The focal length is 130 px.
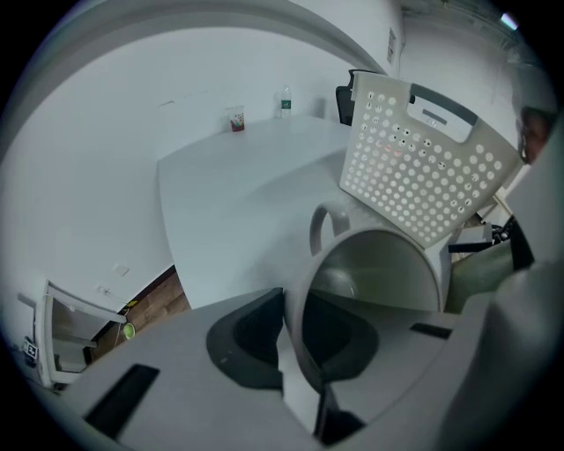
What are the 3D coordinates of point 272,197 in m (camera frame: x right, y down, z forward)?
(-0.024, -0.055, 0.259)

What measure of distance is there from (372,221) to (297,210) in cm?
14.2

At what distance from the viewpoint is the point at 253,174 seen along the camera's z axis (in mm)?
311

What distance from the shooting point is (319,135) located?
1.709 ft

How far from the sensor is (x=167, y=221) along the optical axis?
0.739 ft

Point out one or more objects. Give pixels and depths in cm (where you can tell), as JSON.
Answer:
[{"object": "perforated basket", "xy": [423, 167]}, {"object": "grey cup", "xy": [379, 273]}, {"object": "white tabletop", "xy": [229, 211], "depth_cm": 23.7}]

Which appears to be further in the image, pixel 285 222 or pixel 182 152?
pixel 182 152

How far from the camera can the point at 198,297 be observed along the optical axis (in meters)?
0.148

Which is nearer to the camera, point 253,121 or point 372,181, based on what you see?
point 372,181

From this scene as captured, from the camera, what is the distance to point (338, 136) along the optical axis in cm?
51.9

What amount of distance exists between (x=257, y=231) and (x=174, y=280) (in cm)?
120.1

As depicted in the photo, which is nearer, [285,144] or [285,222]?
[285,222]

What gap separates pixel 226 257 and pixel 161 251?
926 mm

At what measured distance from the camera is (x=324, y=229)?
211 mm

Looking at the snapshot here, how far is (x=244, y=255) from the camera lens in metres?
0.185

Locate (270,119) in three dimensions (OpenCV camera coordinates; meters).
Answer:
(-0.097, -0.699, 0.740)

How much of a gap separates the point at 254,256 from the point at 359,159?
0.780 feet

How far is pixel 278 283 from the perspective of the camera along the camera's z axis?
0.162 meters
